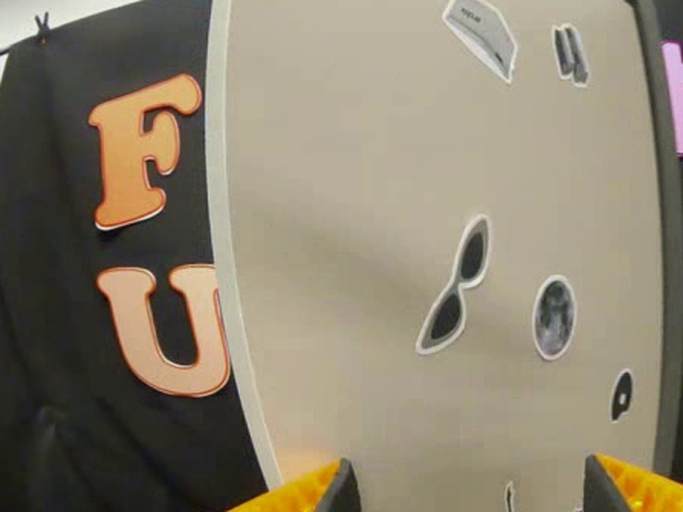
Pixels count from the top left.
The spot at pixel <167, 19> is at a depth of 79.6 centimeters.
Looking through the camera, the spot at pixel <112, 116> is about 81.6 centimeters away.
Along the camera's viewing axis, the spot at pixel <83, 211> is 83.9 centimeters out.
